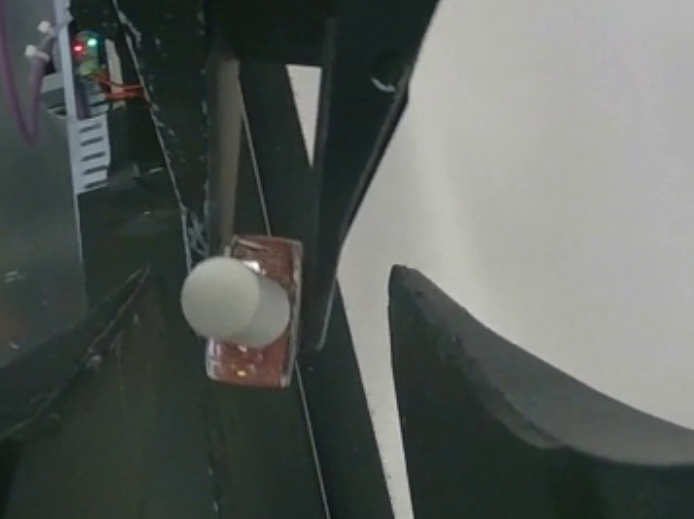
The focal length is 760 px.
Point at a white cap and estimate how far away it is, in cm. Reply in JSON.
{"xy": [232, 304], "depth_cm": 14.3}
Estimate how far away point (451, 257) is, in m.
0.469
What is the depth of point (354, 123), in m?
0.164
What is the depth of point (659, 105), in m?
0.478
